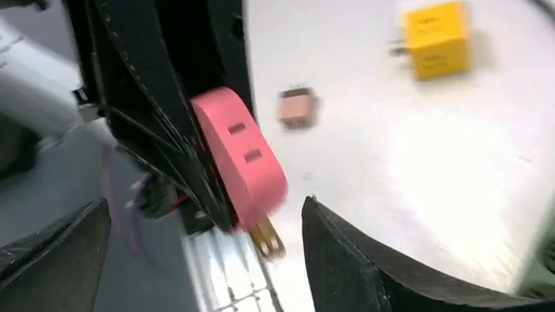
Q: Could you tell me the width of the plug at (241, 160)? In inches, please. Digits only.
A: 0.9
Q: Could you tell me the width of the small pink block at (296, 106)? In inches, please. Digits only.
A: 2.0
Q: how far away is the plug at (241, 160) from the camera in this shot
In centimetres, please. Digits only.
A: 16.3
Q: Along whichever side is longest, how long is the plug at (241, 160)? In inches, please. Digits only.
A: 2.1
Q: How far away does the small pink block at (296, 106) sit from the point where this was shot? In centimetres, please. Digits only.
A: 55.4
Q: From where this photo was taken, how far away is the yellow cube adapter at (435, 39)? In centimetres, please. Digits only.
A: 45.5
